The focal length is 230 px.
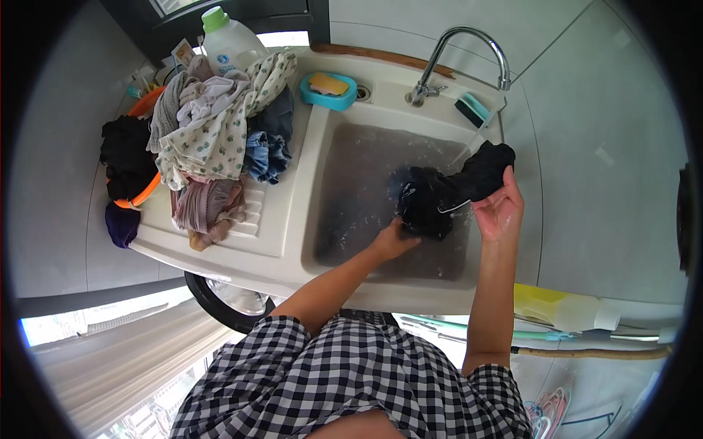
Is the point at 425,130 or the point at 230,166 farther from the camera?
the point at 425,130

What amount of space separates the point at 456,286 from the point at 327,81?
1.997 feet

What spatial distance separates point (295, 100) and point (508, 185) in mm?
513

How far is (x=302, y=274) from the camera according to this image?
0.462m

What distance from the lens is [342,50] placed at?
0.449 m

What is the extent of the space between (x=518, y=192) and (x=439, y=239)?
12.24 inches

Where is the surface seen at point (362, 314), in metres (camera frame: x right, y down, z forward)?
(0.024, 0.216, 0.474)

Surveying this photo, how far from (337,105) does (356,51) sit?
0.161 metres

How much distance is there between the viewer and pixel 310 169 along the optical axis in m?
0.491

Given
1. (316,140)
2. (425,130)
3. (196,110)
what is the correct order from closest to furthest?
(196,110) < (316,140) < (425,130)

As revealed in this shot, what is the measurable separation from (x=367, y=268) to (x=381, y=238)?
0.272 feet

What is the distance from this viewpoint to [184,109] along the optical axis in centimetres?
31.0

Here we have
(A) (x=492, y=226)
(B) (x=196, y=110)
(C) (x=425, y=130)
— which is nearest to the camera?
(A) (x=492, y=226)

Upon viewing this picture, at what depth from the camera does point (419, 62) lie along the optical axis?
0.458 m

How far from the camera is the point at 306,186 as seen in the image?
0.485 metres

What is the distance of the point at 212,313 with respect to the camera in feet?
2.052

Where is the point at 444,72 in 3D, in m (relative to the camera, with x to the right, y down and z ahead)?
(0.242, -0.386, 0.462)

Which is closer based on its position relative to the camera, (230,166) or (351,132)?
(230,166)

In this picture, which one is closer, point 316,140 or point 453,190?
point 453,190

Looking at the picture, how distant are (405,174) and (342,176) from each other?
0.166 meters

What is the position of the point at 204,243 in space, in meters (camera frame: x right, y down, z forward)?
(-0.340, 0.057, 0.436)

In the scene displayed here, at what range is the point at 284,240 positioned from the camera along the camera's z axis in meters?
0.471

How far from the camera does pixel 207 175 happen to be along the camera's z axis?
382 millimetres
